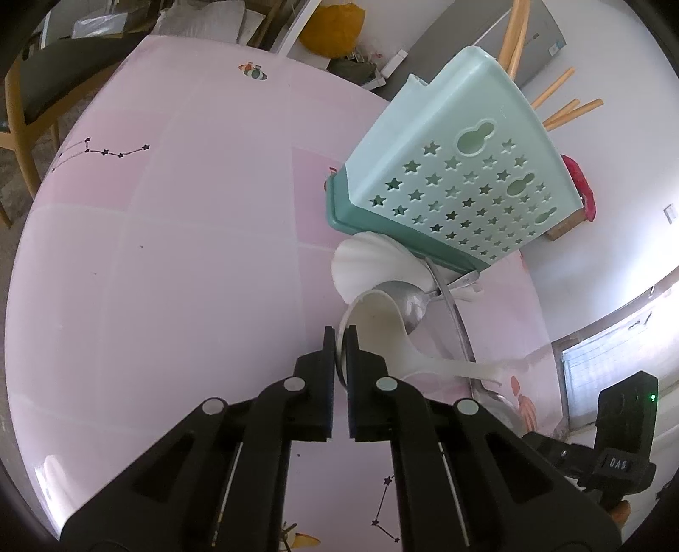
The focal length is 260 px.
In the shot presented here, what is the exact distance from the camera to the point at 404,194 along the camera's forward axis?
0.152m

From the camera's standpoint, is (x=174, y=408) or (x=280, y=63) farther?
(x=280, y=63)

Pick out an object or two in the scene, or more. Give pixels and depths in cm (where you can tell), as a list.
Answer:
- wooden chair (26, 123)
- round pink table (178, 255): 10.8 cm
- white plastic spoon (382, 327): 14.2 cm
- white shell-shaped spoon (364, 267): 16.2 cm
- mint-green utensil holder (458, 183): 14.3 cm

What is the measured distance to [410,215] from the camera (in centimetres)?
16.9

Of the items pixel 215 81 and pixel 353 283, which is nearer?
pixel 353 283

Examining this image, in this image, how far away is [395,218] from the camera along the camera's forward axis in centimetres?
17.1

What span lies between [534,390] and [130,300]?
15.38 inches

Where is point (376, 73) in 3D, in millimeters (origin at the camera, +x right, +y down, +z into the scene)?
(260, -1466, 1527)

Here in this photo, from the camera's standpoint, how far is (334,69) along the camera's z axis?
131.8 cm

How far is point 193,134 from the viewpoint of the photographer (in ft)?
0.476

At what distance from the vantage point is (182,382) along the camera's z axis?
8.5 cm

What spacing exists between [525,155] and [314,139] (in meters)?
0.175

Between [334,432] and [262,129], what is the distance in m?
0.218

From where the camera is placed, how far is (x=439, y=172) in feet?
0.447

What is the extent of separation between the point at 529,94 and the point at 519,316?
2.041m

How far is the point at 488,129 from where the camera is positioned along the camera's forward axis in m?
0.107

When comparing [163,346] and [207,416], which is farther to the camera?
[163,346]

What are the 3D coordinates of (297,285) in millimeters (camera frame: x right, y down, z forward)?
(-23, 8, 139)
